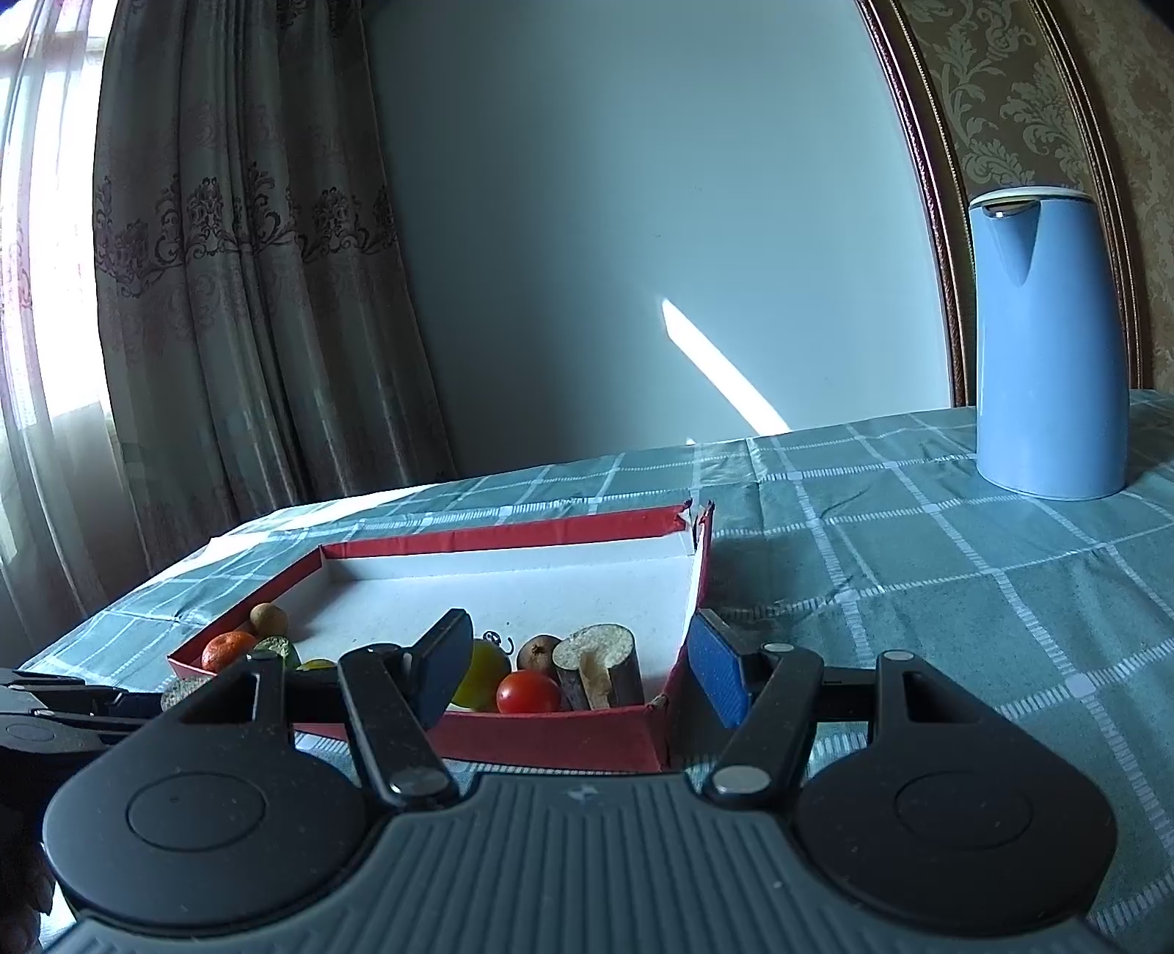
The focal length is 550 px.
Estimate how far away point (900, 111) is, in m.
0.646
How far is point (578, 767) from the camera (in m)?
0.195
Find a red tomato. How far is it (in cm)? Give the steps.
Pixel: (529, 692)
Edge pixels: (495, 694), (561, 689)
Size in pixels = √((561 − 495)² + (694 − 689)²) = 66 px
True size ≈ 2.8 cm
Depth = focal length × true size / size in pixels = 550 × 2.8 / 66 = 23.3 cm
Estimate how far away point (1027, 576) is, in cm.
22.4
